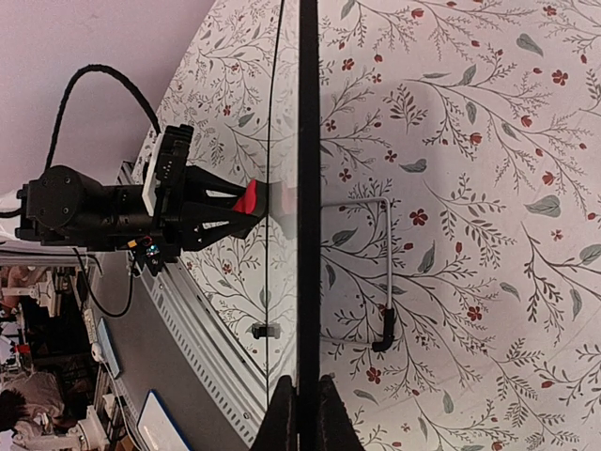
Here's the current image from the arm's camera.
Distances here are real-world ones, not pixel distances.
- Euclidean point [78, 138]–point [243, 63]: 0.438 metres.
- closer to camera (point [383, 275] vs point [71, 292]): Point [383, 275].
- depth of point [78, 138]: 0.584 metres.
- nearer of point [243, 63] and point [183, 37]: Point [243, 63].
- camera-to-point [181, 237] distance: 0.311 metres.
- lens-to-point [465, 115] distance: 0.266 metres.
